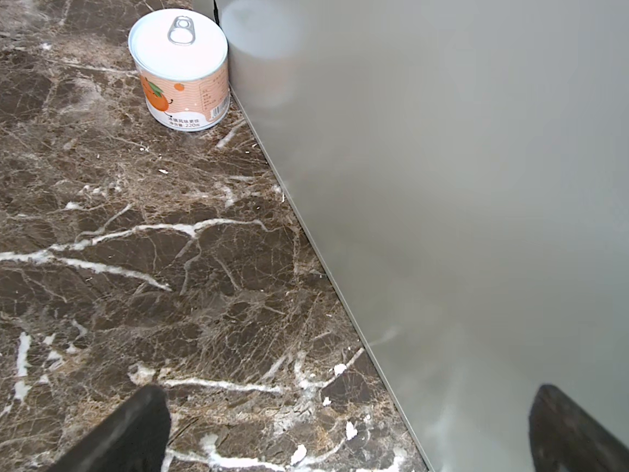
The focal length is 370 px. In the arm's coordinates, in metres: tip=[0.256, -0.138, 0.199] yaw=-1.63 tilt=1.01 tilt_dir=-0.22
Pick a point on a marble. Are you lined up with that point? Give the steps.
Marble: at (70, 254)
Going straight down, the gripper lands at: (275, 424)
Gap right in the image ≈ -0.159 m
Gap up in the image ≈ 0.103 m
Image right, in the arm's axes = (cos(yaw), sin(yaw)) = (cos(-1.63), sin(-1.63)) = (-0.059, -0.998)
Image up, in the arm's axes = (-sin(yaw), cos(yaw)) = (0.998, -0.059)
Move = gap right · image right + gap up · image up = -0.159 · (-0.059, -0.998) + 0.103 · (0.998, -0.059) = (0.112, 0.153) m
Target = tip + move = (0.256, -0.138) + (0.112, 0.153) = (0.368, 0.015) m
Length of the move = √(0.112² + 0.153²) = 0.190 m
Lined up (within 0.02 m)? 0.190 ≥ 0.02, so no
